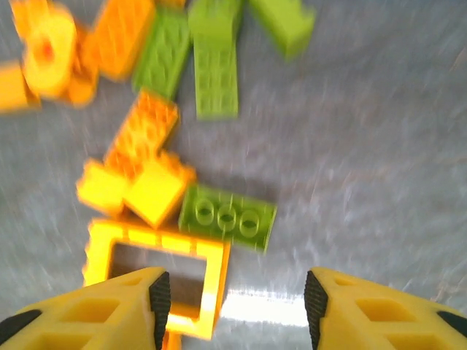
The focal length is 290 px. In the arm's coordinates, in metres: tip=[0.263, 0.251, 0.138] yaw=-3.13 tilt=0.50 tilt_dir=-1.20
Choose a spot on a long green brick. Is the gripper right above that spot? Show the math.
Long green brick: pixel (216, 87)
Where the gripper would land: (265, 225)
Offset right in the image ≈ -0.037 m
Offset up in the image ≈ 0.098 m
Image right, in the arm's axes = (cos(yaw), sin(yaw)) = (cos(-3.13), sin(-3.13)) = (-1.000, -0.012)
Image up, in the arm's axes = (-sin(yaw), cos(yaw)) = (0.012, -1.000)
Move = offset right × image right + offset up × image up = -0.037 × (-1.000, -0.012) + 0.098 × (0.012, -1.000) = (0.038, -0.098) m
Target = tip + move = (0.263, 0.251) + (0.038, -0.098) = (0.301, 0.153) m
Length of the move = √(0.038² + (-0.098)²) = 0.105 m
Lined up (within 0.02 m)? 0.105 ≥ 0.02, so no
